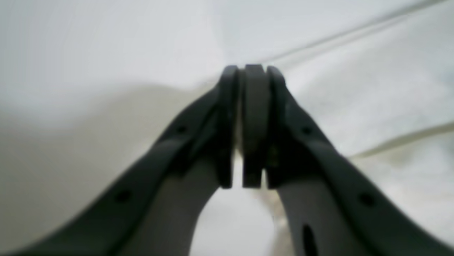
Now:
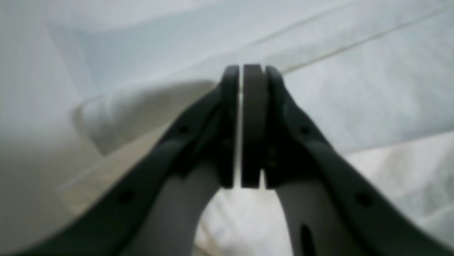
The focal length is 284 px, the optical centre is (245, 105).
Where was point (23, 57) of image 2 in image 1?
[148, 49]
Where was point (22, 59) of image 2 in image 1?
[147, 51]
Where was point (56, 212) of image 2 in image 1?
hidden
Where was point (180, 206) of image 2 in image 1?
on the gripper
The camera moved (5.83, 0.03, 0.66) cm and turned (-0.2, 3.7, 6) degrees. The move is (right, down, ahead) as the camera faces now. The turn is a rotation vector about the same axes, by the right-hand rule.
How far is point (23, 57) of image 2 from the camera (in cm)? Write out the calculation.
In image 1: (148, 49)
Lens distortion: small
Corrected for the turn = (148, 49) rotated by (0.2, -3.7, -6) degrees = (121, 58)
Parallax in x = 121 − 23 = 98 px
Pixels from centre = 121 − 245 = -124 px
Depth = (focal length × move right − pixels from centre × move ahead) ÷ parallax = (284 × 5.83 − (-124) × 0.66) ÷ 98 = (1655.72 − (-81.84)) ÷ 98 = 1737.56 ÷ 98 = 17.7 cm
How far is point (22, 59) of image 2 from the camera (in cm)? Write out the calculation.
In image 1: (147, 51)
Lens distortion: small
Corrected for the turn = (147, 51) rotated by (0.2, -3.7, -6) degrees = (121, 60)
Parallax in x = 121 − 22 = 99 px
Pixels from centre = 121 − 245 = -124 px
Depth = (focal length × move right − pixels from centre × move ahead) ÷ parallax = (284 × 5.83 − (-124) × 0.66) ÷ 99 = (1655.72 − (-81.84)) ÷ 99 = 1737.56 ÷ 99 = 17.6 cm
